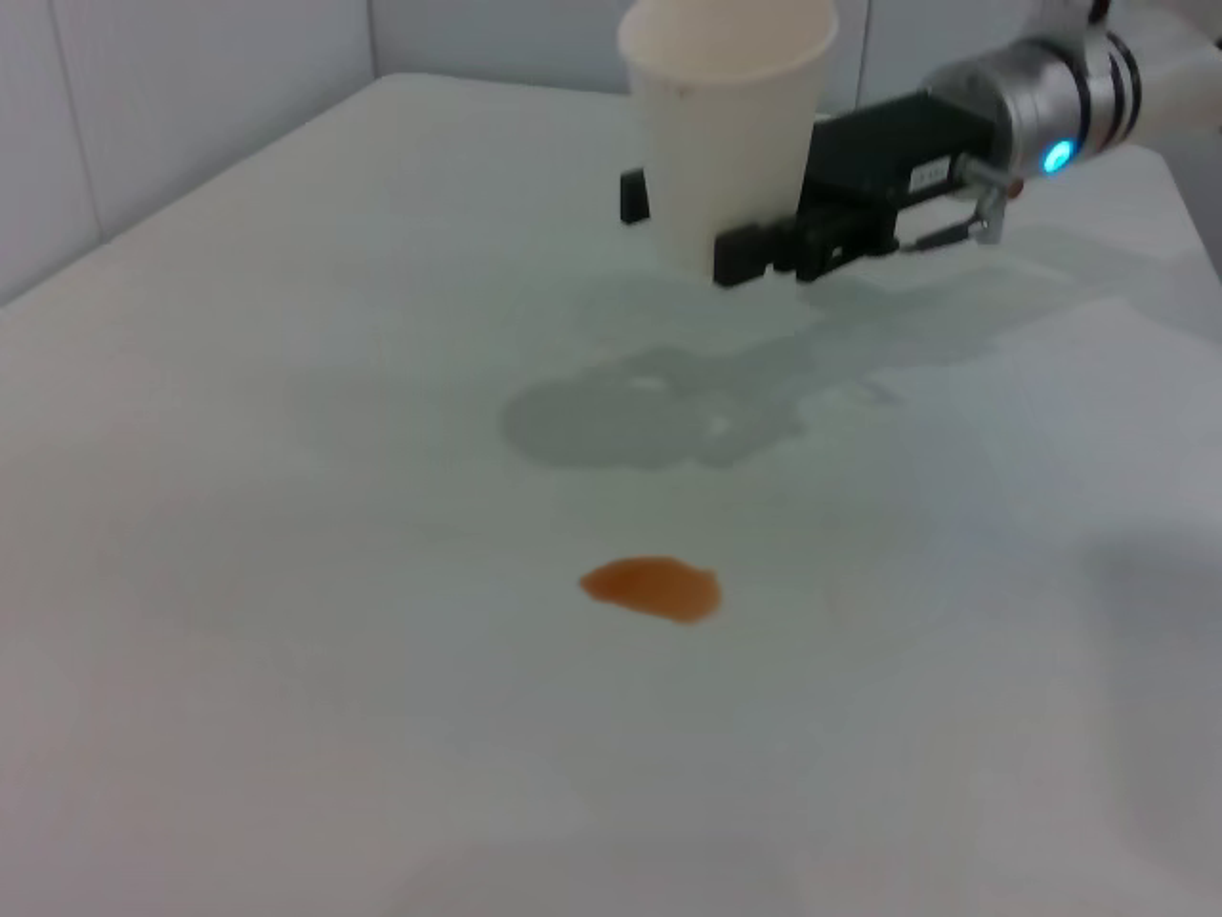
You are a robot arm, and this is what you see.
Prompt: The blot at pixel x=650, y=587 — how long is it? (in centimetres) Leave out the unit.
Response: 4.5

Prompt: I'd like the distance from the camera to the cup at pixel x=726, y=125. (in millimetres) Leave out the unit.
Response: 367

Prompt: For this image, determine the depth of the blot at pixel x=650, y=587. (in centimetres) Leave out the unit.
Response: 40.0

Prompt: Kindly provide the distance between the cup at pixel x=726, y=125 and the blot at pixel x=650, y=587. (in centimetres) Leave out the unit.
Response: 15.4

